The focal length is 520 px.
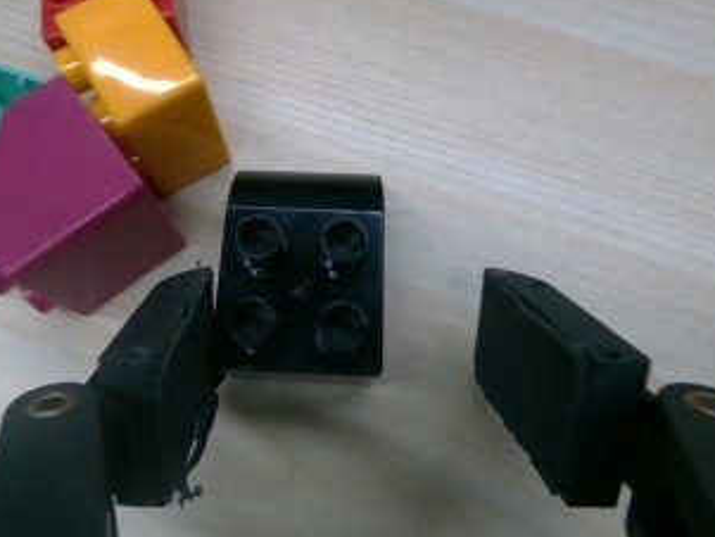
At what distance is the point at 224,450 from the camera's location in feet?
0.35

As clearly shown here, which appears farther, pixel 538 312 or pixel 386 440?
pixel 386 440

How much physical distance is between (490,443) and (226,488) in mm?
56

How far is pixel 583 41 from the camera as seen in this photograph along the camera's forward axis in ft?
0.47

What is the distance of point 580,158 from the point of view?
133mm

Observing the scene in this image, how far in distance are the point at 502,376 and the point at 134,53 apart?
0.09 m

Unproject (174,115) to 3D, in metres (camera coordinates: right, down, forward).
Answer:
(-0.037, -0.031, 0.100)

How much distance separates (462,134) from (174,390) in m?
0.10

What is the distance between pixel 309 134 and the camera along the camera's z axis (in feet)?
0.43

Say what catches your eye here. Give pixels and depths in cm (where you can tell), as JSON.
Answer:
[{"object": "red brick", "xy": [62, 1]}, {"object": "orange brick", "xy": [138, 86], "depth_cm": 9.7}, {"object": "black four-stud brick", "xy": [302, 276], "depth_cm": 9.0}, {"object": "wooden table", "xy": [571, 129], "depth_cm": 13.6}, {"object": "magenta brick", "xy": [67, 210], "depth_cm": 8.9}]

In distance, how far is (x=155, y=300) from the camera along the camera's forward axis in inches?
3.09

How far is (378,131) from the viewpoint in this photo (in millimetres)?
132

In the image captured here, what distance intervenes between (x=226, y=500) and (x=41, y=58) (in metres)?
0.12

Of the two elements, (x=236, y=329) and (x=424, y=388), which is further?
(x=424, y=388)

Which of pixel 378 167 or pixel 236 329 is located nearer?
pixel 236 329

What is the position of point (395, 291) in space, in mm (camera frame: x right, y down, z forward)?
(8, 5, 120)

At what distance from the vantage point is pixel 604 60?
14.3cm

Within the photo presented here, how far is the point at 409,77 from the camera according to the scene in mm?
138
